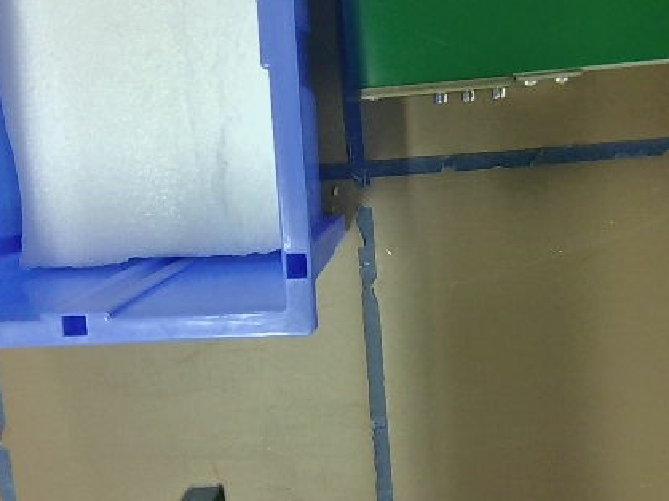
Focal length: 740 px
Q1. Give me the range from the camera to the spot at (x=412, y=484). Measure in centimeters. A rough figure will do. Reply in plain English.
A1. Along the camera's viewing axis, the spot at (x=412, y=484) is 46 cm out.

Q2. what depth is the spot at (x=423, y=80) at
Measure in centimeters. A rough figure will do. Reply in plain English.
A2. In this image, the depth of the spot at (x=423, y=80) is roughly 35 cm.

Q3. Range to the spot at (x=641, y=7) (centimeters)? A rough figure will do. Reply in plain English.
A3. The depth of the spot at (x=641, y=7) is 34 cm.

